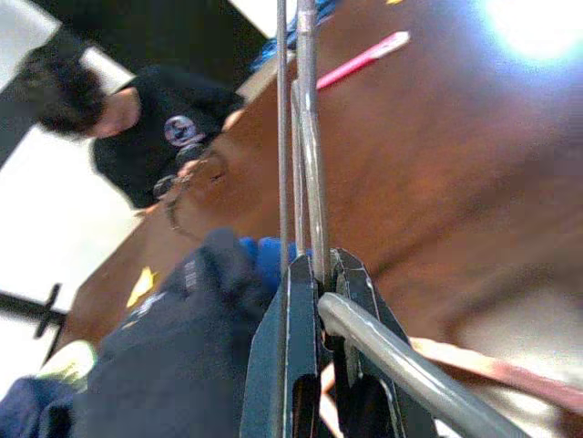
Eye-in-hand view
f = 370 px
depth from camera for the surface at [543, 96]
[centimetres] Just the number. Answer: 22.6
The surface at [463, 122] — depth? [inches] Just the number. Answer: 10.4
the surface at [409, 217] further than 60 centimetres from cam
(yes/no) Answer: no
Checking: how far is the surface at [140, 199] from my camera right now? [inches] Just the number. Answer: 43.0
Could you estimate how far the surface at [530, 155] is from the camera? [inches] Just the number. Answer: 8.5
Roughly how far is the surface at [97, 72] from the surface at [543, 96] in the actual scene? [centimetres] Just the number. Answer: 97.6
